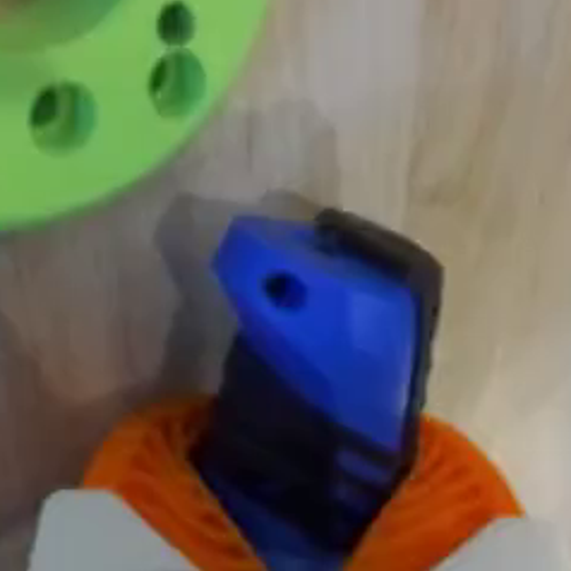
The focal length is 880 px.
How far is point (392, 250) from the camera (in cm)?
17.5
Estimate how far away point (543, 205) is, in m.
0.257
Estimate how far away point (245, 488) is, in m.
0.179
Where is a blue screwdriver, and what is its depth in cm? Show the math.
Location: (320, 382)
Edges: (200, 433), (411, 463)
Apparent size = √((411 - 200)² + (463 - 433)²) = 213 px
Physical size ≈ 4.4 cm
Depth = focal length × physical size / apparent size = 880 × 4.4 / 213 = 18.2 cm
